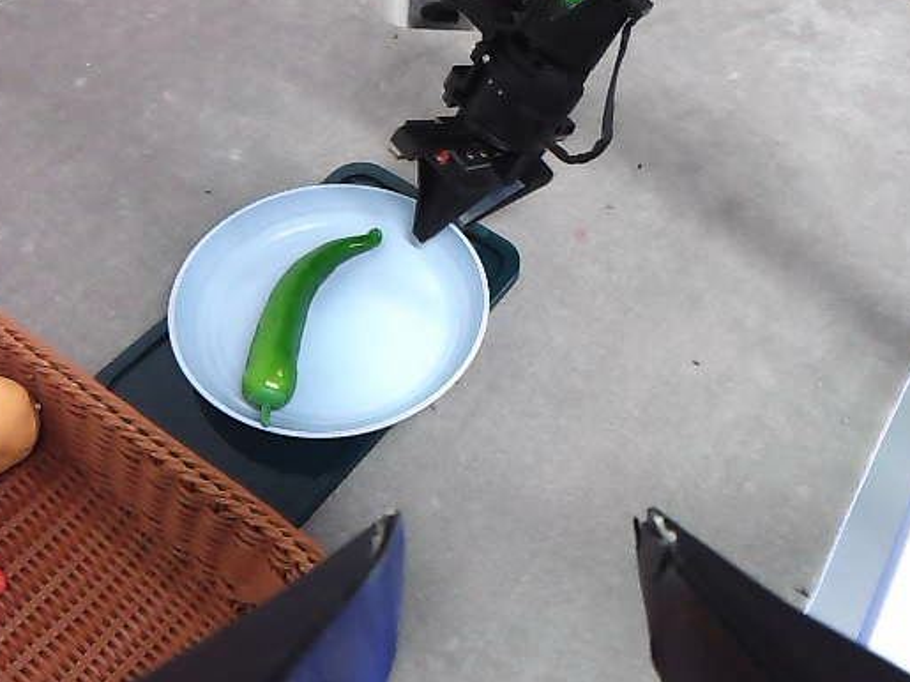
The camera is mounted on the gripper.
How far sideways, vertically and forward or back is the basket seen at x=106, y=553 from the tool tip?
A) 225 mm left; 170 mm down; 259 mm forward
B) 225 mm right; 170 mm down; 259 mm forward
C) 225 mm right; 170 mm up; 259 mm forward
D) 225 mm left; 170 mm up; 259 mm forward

A) 225 mm left; 170 mm down; 259 mm forward

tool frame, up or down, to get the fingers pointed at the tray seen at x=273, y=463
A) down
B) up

A) down

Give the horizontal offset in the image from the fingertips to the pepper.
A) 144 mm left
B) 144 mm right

A) 144 mm left

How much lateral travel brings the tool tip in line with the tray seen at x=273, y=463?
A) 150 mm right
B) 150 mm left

B) 150 mm left

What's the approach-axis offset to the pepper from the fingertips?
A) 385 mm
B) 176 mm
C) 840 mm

A) 385 mm

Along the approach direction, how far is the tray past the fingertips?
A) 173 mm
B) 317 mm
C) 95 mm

B) 317 mm

